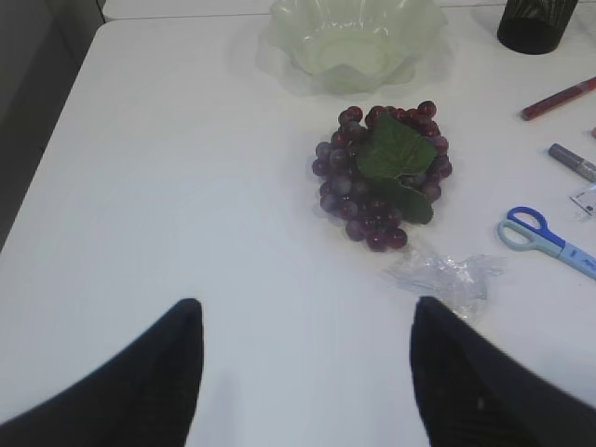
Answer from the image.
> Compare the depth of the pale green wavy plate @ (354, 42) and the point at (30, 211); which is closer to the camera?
the point at (30, 211)
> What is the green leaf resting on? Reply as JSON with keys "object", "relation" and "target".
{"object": "green leaf", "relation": "on", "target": "grapes"}
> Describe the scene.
A white table holds a bunch of dark red grapes with green leaves, a pale green wavy-edged bowl and a crumpled piece of clear plastic. On the right are blue-handled scissors, a few pen-like items and part of a black container. Two dark, blurry gripper fingers show at the bottom edge.
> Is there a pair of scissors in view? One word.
Yes
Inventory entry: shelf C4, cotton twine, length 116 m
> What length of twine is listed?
The listed length of twine is 116 m.
